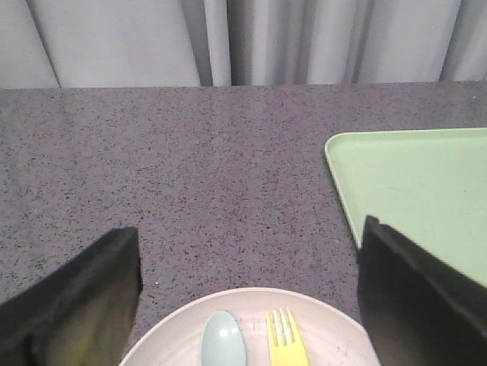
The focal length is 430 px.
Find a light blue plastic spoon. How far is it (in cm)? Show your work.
Position in the image: (224, 349)
Edges: (200, 347), (245, 347)
Size in pixels = 245 - 200 = 45 px
True size ≈ 3.2 cm
Distance from the camera = focal length * true size / size in pixels = 430 * 3.2 / 45 = 30.6 cm
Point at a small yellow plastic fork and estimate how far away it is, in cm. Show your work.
Position in the image: (288, 349)
Edges: (269, 352), (304, 343)
Size in pixels = sqrt((304 - 269)^2 + (352 - 343)^2) = 36 px
True size ≈ 2.6 cm
Distance from the camera = focal length * true size / size in pixels = 430 * 2.6 / 36 = 31.1 cm
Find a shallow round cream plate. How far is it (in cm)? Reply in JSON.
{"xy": [246, 336], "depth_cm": 32.3}
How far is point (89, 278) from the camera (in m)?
0.083
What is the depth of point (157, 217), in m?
0.416
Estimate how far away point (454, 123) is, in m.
0.546
